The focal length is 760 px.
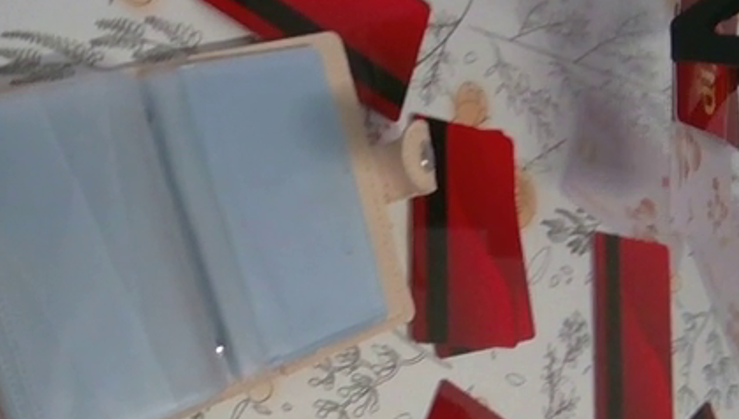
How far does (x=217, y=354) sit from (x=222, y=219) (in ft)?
0.13

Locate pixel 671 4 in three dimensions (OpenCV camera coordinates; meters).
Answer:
(0.150, -0.102, 0.409)

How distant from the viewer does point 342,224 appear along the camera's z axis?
0.26 meters

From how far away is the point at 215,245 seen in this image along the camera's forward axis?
226 millimetres

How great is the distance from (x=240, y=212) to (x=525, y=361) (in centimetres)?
13.9

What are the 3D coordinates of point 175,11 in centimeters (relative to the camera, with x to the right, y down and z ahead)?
(-6.2, -6.3, 24.0)

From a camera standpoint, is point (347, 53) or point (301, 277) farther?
point (347, 53)

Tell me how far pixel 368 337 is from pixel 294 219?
0.05 metres

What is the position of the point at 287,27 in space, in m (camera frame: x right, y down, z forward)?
(-0.028, -0.061, 0.261)

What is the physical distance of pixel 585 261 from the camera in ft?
1.11

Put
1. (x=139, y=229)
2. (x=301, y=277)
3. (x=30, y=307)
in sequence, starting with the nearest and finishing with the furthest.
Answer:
(x=30, y=307), (x=139, y=229), (x=301, y=277)

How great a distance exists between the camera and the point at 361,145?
0.878ft

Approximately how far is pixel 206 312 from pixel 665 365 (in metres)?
0.23

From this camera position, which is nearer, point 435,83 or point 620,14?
point 435,83

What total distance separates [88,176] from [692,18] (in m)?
0.22

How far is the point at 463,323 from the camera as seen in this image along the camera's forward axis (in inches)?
11.42

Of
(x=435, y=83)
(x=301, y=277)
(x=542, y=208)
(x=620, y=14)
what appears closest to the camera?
(x=301, y=277)

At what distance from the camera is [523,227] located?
31.9 centimetres

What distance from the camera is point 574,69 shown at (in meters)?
0.35

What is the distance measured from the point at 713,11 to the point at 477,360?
14.9 centimetres

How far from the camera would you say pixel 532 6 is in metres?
0.34

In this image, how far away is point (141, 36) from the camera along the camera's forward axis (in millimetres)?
232

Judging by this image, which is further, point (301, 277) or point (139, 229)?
point (301, 277)
